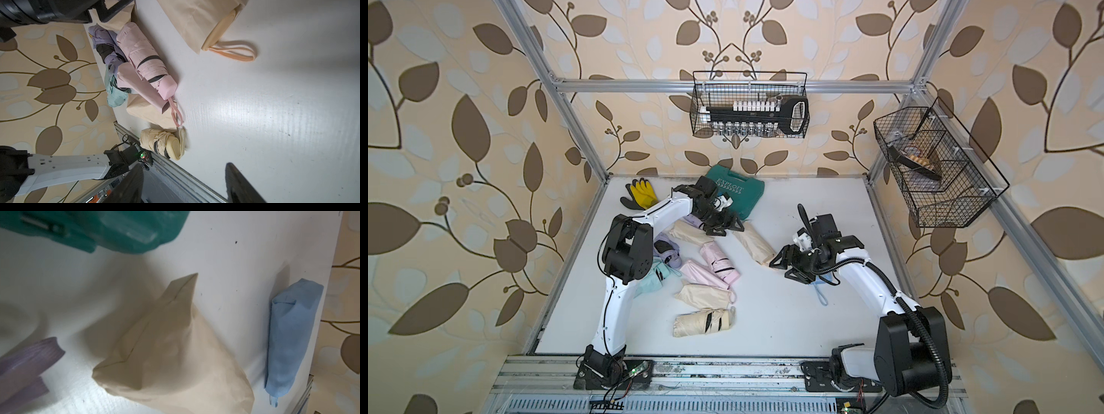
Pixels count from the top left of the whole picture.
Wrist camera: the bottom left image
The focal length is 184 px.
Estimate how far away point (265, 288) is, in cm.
23.6
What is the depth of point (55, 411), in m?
0.107
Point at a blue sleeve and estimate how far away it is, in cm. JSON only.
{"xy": [292, 337], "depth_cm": 25.0}
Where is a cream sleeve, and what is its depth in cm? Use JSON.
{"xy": [176, 366], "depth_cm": 9.8}
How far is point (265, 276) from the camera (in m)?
0.228
